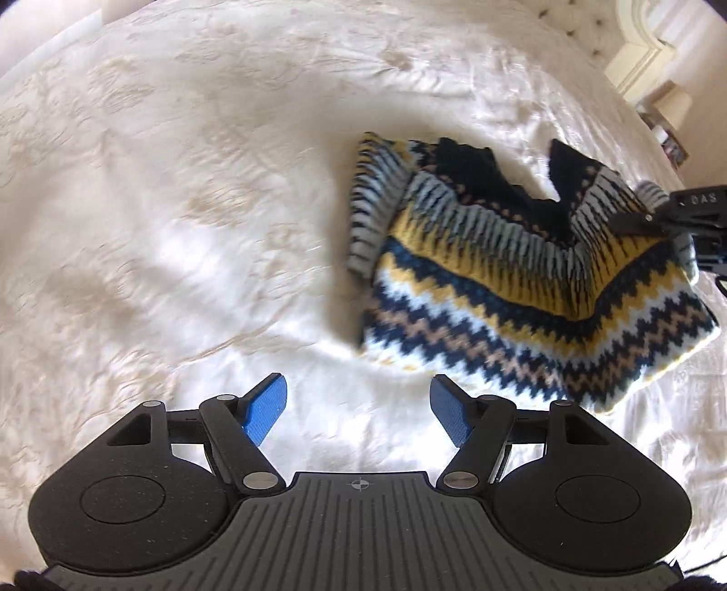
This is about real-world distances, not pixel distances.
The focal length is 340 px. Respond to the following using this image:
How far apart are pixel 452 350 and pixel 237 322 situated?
0.495ft

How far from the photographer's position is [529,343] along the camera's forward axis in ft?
0.849

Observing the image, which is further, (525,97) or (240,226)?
(525,97)

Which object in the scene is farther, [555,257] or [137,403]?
[555,257]

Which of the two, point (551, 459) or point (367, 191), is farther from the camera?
point (367, 191)

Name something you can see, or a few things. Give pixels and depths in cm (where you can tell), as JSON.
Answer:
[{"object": "pale carved headboard", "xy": [645, 46]}, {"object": "small knitted sweater", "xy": [523, 291]}, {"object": "cream embroidered bedspread", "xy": [182, 227], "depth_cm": 22.0}]

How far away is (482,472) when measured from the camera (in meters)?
0.063

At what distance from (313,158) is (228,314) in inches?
6.50

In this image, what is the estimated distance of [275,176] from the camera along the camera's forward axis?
10.40 inches

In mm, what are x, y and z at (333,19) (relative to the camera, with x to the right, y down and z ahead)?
(-49, -516, 441)

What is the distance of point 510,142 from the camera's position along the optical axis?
406mm

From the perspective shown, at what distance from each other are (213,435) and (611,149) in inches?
37.05

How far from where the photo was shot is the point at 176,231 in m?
0.217

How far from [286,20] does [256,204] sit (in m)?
0.421

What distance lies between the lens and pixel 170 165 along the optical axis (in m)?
0.235

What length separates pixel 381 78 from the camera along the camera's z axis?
376mm

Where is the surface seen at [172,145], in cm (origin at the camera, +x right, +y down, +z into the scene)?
(-16.6, -14.2, 24.0)

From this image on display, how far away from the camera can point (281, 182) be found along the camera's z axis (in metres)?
0.264
